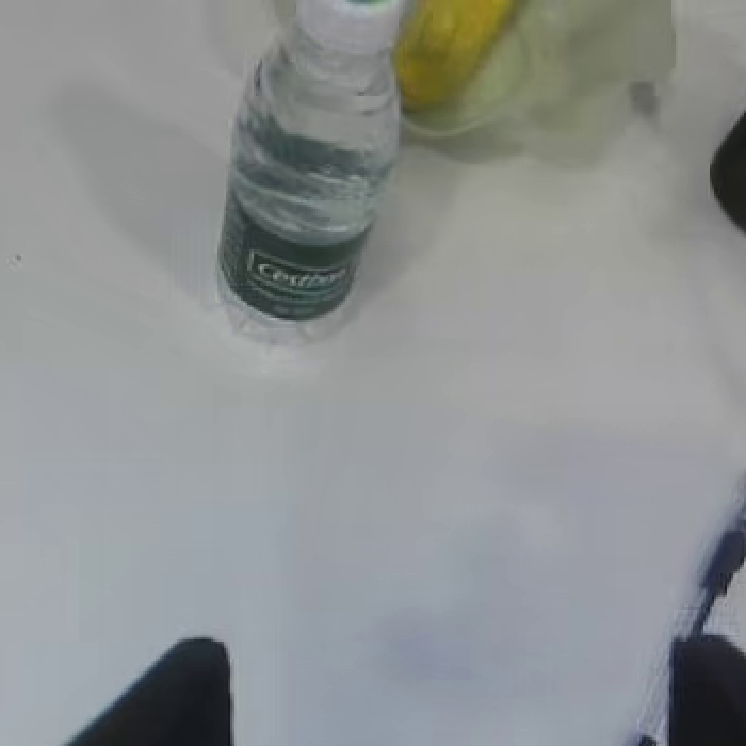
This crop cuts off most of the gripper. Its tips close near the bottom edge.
relative position of the bottle at [316, 128] wrt fingertips in gripper coords
Report lengths in inches. Count right and down and forward as positive.
-1.7, -1.7, +10.3
